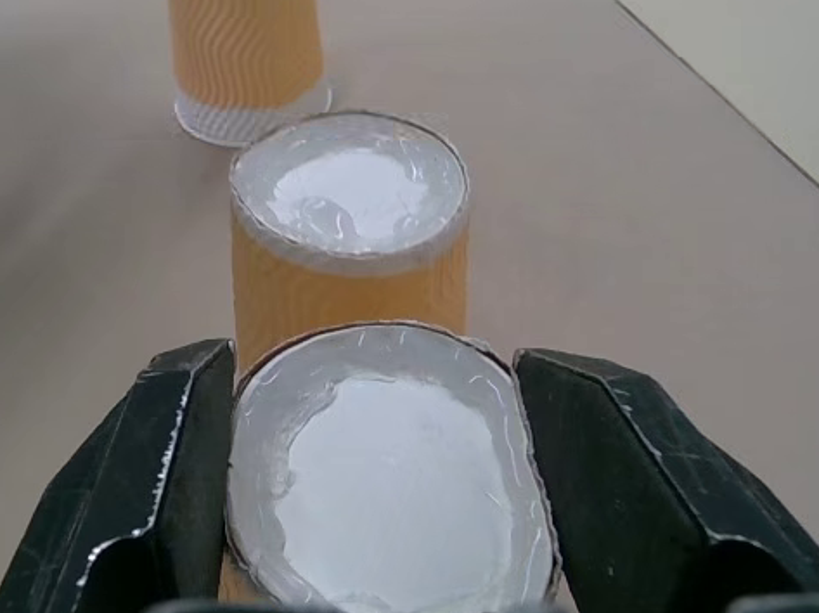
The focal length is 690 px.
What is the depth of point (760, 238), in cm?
27.4
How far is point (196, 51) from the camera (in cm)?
27.1
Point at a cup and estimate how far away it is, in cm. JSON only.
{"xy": [243, 12], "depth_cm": 25.6}
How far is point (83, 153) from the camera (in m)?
0.309
